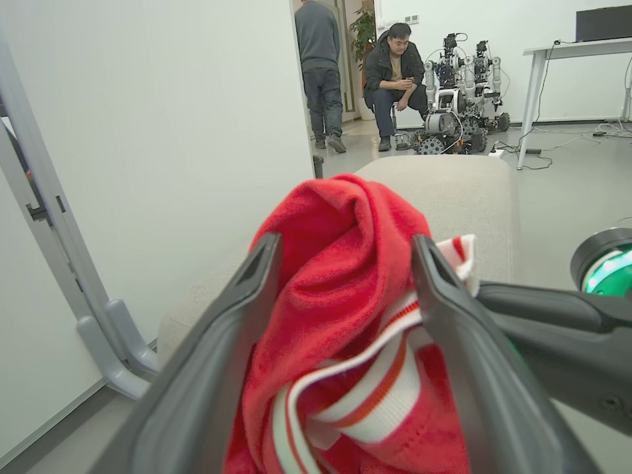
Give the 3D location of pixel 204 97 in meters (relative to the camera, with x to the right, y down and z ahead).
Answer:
(-0.321, -0.404, 0.940)

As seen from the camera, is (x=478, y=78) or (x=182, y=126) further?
(x=478, y=78)

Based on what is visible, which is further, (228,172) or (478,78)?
(478,78)

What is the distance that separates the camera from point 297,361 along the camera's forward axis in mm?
84

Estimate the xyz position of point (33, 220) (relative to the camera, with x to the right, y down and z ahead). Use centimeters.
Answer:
(-53.9, -3.1, 63.0)

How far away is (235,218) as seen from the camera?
1.091 meters

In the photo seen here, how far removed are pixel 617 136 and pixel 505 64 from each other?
3.911ft

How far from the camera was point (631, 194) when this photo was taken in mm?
1399

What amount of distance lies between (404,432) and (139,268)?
34.20 inches

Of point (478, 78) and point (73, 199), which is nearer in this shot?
point (73, 199)

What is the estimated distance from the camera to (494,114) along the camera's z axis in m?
2.970

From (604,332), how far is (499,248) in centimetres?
50.3

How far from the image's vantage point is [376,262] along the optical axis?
0.286 ft

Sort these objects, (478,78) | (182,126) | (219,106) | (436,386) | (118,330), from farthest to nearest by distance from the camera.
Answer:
(478,78)
(219,106)
(182,126)
(118,330)
(436,386)

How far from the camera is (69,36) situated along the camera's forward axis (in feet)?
2.096

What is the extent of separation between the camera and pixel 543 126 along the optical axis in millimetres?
2893

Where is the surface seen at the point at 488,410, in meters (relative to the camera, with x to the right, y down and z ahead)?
(0.029, 0.029, 0.052)

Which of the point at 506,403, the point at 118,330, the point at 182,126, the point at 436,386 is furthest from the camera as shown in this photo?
the point at 182,126

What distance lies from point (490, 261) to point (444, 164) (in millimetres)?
617

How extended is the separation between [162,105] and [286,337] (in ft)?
2.972

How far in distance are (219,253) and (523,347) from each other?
1.019 metres

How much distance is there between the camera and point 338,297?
86 millimetres

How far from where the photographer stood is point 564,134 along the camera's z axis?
253.0 centimetres
